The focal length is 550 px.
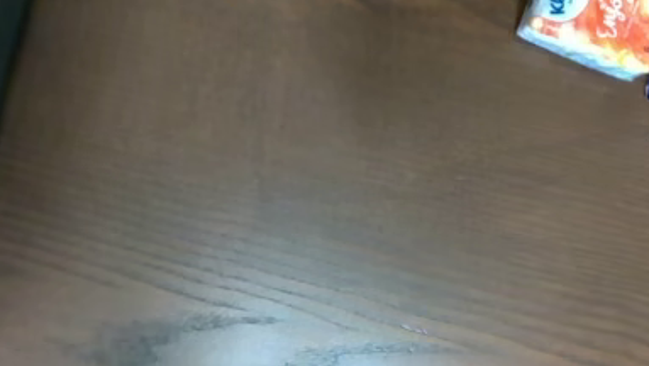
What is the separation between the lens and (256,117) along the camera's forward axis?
32.1 centimetres

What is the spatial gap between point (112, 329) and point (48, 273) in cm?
4.7

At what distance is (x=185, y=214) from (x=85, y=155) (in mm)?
63

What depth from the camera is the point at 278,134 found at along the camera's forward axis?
32.0 cm

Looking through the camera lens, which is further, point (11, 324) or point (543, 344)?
point (11, 324)

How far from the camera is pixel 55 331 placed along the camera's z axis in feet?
1.08

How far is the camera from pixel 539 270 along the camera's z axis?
1.017 ft

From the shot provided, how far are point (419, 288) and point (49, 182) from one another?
216 mm

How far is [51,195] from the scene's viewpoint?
12.97 inches

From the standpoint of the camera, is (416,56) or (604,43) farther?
(416,56)

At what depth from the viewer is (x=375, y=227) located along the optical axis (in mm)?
317

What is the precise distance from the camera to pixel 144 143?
0.33 m

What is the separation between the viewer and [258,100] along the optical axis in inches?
12.64

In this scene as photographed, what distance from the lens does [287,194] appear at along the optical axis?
32.0 centimetres

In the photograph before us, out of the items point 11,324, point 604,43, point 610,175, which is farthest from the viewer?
point 11,324

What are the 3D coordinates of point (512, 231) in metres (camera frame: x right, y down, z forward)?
(0.111, 0.028, 0.311)

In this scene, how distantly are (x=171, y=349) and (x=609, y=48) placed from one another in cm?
29.5

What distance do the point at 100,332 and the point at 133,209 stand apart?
0.07 metres

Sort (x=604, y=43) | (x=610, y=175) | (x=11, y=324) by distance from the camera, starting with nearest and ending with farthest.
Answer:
(x=604, y=43)
(x=610, y=175)
(x=11, y=324)

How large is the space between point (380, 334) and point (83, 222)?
17.9 cm

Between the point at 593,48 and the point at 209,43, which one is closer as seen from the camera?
the point at 593,48

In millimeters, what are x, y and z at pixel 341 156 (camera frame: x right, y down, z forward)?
(11, -15, 318)

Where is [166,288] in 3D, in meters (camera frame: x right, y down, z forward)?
(-0.088, 0.061, 0.325)
